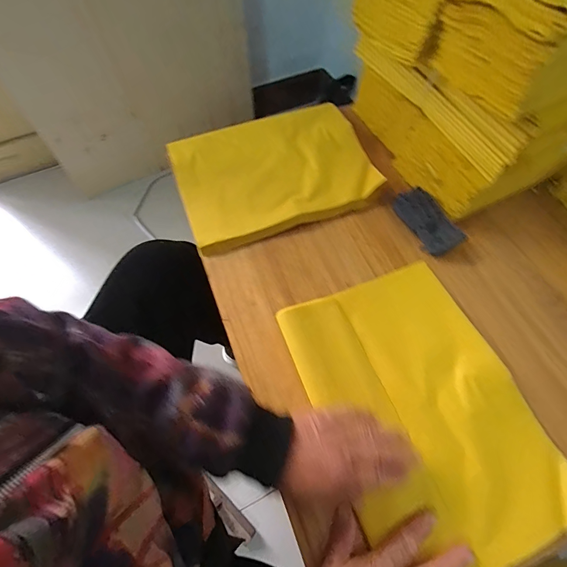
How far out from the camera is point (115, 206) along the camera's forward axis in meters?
1.09

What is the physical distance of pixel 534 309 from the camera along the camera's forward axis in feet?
1.47

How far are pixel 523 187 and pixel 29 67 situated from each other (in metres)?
1.03

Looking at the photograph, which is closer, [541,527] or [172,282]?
[541,527]

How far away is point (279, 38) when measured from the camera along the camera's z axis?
1.07 m

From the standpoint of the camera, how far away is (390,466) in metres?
0.32

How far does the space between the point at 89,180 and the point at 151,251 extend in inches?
28.69

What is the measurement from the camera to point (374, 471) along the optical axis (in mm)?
313

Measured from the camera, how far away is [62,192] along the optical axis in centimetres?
109.0

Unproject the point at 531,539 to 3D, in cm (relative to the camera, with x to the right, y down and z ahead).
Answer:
(24.1, 24.9, 33.1)

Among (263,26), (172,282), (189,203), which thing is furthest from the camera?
(263,26)

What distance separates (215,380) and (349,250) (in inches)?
10.59

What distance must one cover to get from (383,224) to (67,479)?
1.471 ft

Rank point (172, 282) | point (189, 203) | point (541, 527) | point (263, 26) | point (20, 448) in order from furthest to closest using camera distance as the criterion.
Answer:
point (263, 26), point (172, 282), point (189, 203), point (541, 527), point (20, 448)

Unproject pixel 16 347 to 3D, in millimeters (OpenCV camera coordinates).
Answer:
(-178, 43, 228)

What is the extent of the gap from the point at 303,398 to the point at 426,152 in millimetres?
388

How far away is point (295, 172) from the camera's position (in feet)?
1.72

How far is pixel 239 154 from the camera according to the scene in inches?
20.94

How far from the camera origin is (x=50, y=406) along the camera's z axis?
0.755 feet

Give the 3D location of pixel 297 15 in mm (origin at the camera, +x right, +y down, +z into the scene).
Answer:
(44, -827, 1052)

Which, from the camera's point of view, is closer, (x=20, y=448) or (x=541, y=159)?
(x=20, y=448)

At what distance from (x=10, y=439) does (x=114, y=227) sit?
1.05 meters

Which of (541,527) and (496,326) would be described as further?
(496,326)
